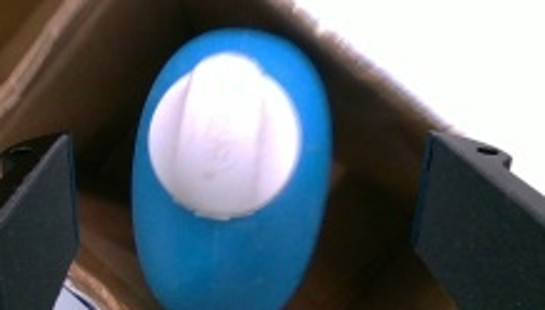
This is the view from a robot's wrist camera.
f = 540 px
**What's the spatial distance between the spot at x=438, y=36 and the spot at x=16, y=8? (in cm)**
~24.1 cm

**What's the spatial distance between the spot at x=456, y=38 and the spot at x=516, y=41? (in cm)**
~3.3 cm

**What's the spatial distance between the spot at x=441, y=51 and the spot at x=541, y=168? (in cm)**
~8.5 cm

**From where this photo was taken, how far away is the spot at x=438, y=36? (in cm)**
It's roughly 32.9 cm from the lens.

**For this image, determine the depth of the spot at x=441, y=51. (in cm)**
Roughly 32.8 cm.

